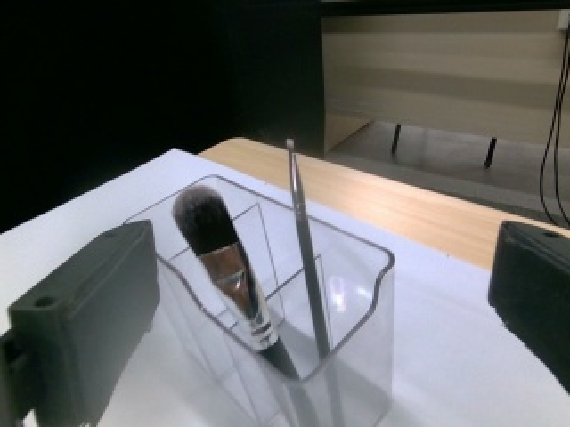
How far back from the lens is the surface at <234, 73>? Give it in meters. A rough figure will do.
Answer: 1.03
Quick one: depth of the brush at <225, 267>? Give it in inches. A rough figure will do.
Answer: 6
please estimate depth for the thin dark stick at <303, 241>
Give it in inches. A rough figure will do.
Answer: 7
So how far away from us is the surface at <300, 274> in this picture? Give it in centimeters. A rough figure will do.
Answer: 18
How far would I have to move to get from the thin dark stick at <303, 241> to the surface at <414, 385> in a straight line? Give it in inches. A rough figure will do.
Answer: 4
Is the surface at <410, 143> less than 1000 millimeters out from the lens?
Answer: No
